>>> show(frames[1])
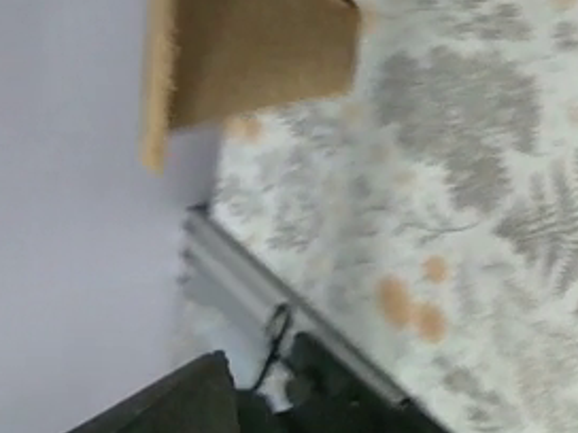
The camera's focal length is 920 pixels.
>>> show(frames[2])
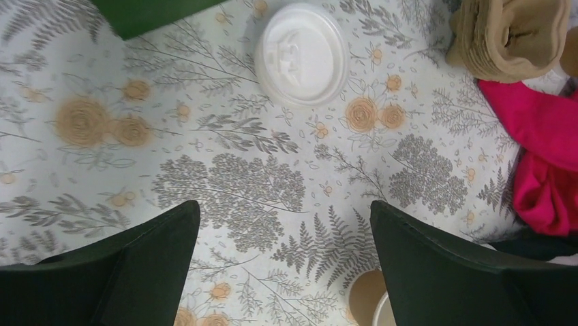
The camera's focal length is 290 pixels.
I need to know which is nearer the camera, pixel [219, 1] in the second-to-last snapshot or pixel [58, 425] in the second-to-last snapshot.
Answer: Pixel [219, 1] in the second-to-last snapshot
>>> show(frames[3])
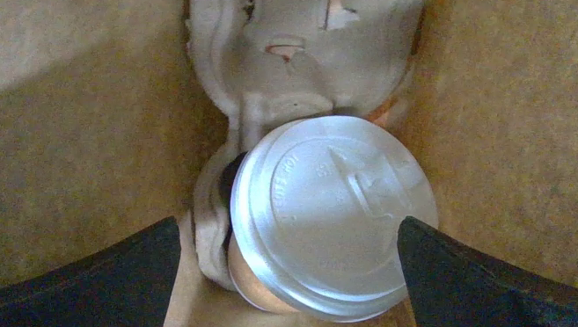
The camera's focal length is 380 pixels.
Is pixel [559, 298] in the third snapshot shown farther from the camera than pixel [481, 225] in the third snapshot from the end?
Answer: Nope
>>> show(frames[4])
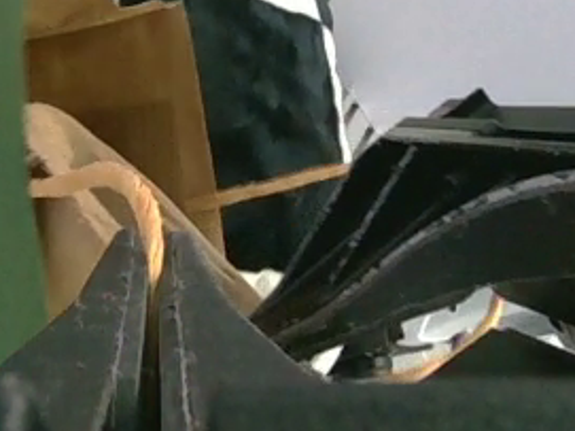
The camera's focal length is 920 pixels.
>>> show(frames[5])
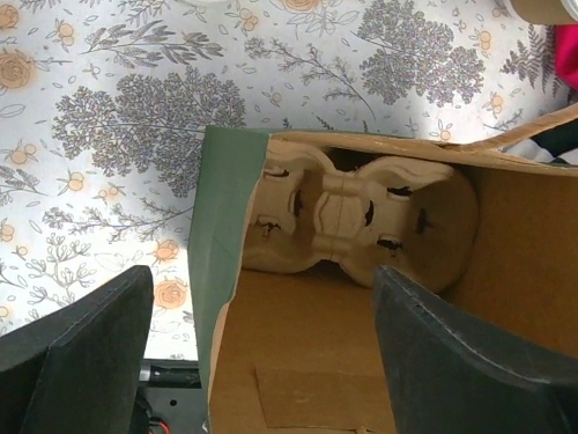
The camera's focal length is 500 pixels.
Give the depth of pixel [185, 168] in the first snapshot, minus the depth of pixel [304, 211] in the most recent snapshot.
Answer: 477 mm
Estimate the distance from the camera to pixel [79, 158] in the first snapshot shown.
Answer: 835 mm
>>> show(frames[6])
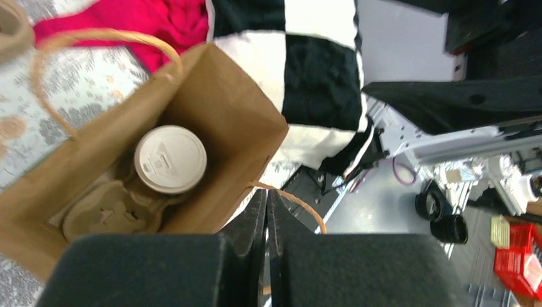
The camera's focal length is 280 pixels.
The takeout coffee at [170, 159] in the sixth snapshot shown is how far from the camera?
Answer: 352 mm
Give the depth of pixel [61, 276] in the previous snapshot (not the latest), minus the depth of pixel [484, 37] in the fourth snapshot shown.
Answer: -441 mm
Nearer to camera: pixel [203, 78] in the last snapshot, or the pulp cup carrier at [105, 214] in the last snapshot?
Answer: Pixel [203, 78] in the last snapshot
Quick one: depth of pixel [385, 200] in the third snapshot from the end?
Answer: 234 mm
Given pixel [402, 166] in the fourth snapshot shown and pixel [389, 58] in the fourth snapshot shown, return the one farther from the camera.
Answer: Pixel [389, 58] in the fourth snapshot shown
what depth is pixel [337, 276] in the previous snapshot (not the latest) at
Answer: 430 mm
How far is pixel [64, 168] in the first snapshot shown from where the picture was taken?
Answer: 831 mm
